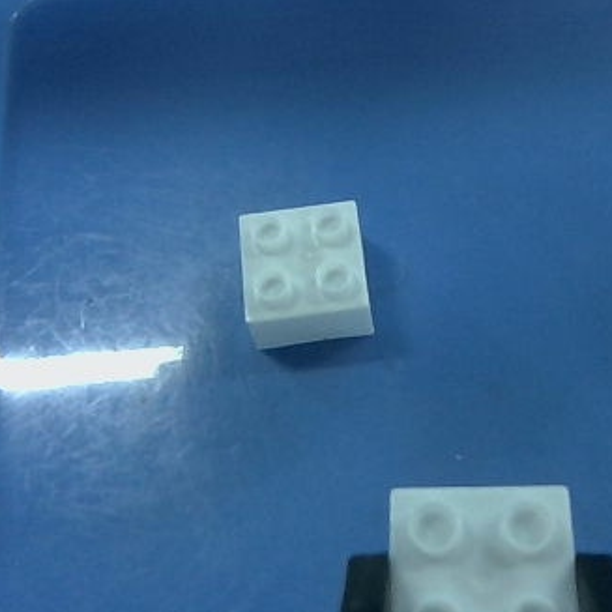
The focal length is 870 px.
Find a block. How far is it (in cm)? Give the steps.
Position in the image: (481, 558)
Edge pixels: (392, 585), (575, 585)
Span in pixels = 575 - 392 = 183 px
Real span ≈ 3.1 cm
Depth = focal length × real span / span in pixels = 870 × 3.1 / 183 = 14.7 cm
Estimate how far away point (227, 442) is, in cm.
22.8
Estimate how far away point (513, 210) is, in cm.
25.7
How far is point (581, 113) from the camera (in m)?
0.27
